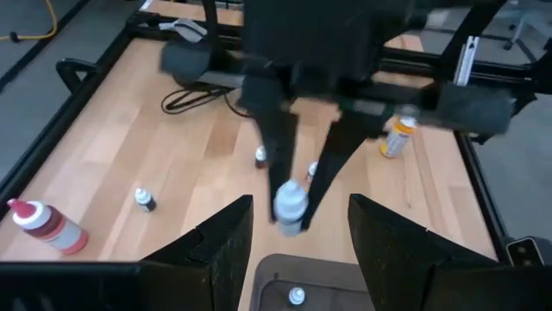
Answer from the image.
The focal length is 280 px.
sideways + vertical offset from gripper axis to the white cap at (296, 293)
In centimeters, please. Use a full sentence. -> You'd move 1.0 cm to the right and 20.3 cm down.
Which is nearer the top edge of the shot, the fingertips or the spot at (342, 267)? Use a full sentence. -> The fingertips are closer to the top edge than the spot at (342, 267).
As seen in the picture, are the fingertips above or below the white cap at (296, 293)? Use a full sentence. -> In the picture, the fingertips are above the white cap at (296, 293).
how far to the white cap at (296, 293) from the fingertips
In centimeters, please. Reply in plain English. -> Distance from the fingertips to the white cap at (296, 293): 25.6 cm.
